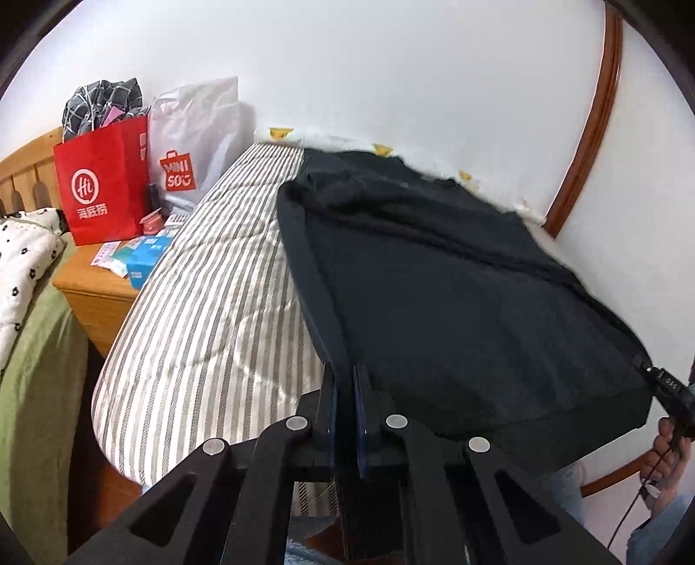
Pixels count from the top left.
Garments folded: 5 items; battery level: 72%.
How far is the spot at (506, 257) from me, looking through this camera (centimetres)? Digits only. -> 31.2
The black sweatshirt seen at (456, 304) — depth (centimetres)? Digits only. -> 24.0
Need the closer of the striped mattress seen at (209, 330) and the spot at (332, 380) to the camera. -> spot at (332, 380)
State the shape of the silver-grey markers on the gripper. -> Round, like small discs.
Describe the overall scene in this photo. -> A black garment is spread out on a striped surface in a room with white walls, with dark gripper jaws reaching in from the bottom. To the left, a red bag and a white bag stand near a wooden nightstand and a bed with green bedding. A person's hand holds a dark device at the right edge.
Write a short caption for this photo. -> A gripper reaches toward a dark garment laid out on striped fabric in a bedroom.
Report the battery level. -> The battery level is 72%.
